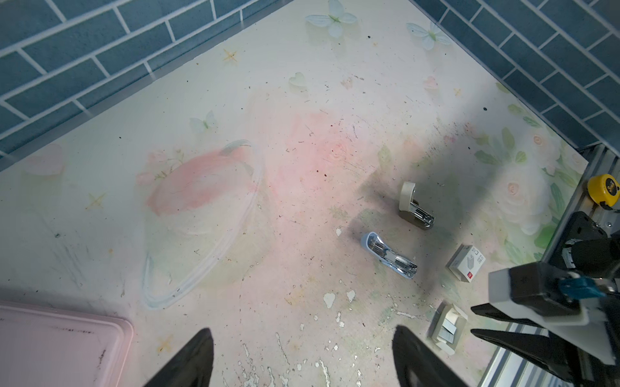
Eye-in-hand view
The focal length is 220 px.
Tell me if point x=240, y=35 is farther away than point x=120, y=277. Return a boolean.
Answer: True
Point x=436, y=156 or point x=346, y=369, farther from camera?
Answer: point x=436, y=156
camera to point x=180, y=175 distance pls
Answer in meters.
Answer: 0.350
